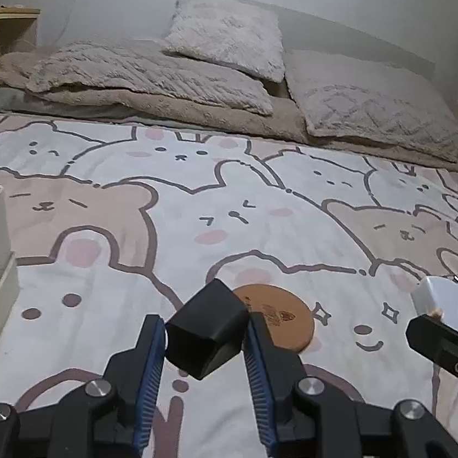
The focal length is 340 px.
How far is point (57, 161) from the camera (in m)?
0.569
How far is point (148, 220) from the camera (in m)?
0.465
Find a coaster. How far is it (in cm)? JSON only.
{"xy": [287, 316], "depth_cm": 32.4}
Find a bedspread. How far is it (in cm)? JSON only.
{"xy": [123, 219], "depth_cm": 46.0}
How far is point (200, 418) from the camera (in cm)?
23.0
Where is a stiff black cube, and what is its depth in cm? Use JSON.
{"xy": [205, 333], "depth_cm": 10.6}
